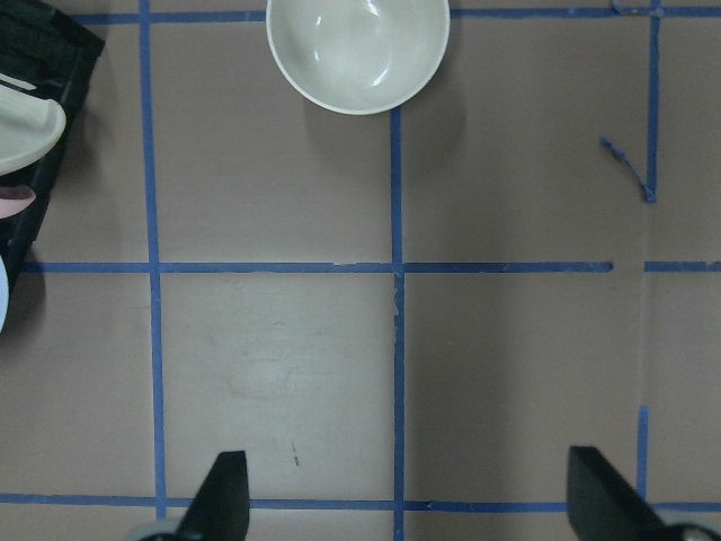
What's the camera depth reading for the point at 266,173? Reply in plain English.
Somewhere near 50.7cm.
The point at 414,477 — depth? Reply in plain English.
It's 52.2cm away.
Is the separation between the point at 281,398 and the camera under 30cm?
No.
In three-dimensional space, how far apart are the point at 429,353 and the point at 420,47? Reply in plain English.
28.7cm or so.
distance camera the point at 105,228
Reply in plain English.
Around 51.3cm.
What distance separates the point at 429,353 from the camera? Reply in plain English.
51.4cm.
